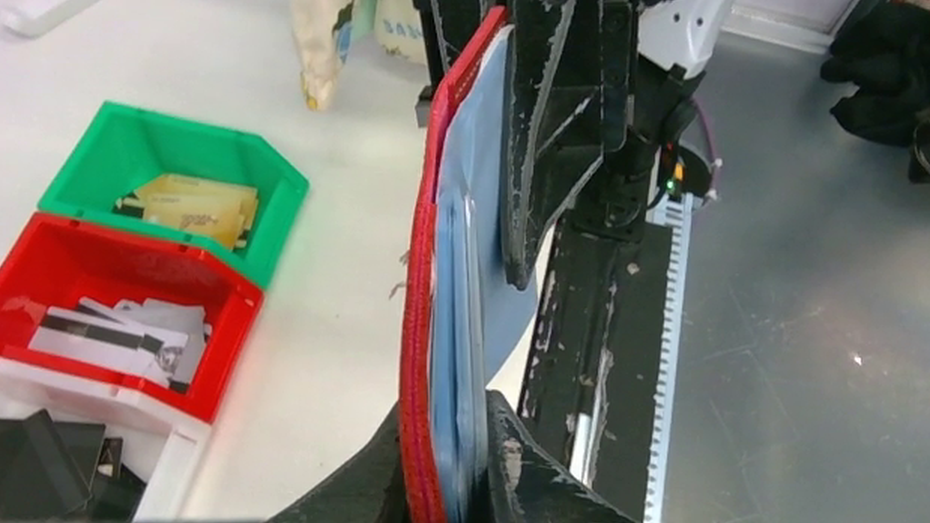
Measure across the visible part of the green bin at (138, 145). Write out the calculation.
Real size: about 18.3 cm
Edge pixels: (77, 147), (292, 223)
Apparent size = sqrt((292 - 77)^2 + (223 - 147)^2) = 228 px
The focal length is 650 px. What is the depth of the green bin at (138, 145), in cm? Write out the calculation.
Distance = focal length * real size / apparent size = 650 * 18.3 / 228 = 52.2 cm
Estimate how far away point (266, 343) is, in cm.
55.5
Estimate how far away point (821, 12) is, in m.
0.794
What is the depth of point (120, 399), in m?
0.446
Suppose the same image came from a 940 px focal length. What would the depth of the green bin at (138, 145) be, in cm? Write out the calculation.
Distance = focal length * real size / apparent size = 940 * 18.3 / 228 = 75.4 cm
